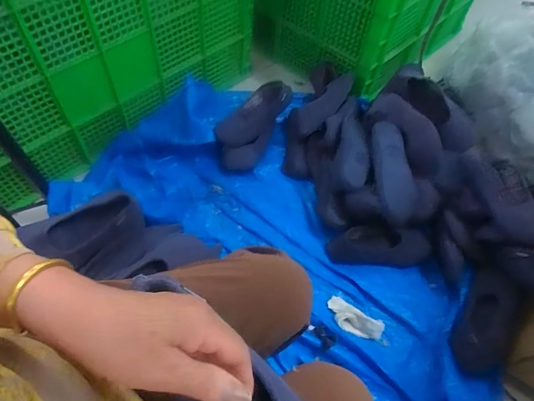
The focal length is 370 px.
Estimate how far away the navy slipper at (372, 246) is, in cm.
92.1
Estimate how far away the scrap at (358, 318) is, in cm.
84.4
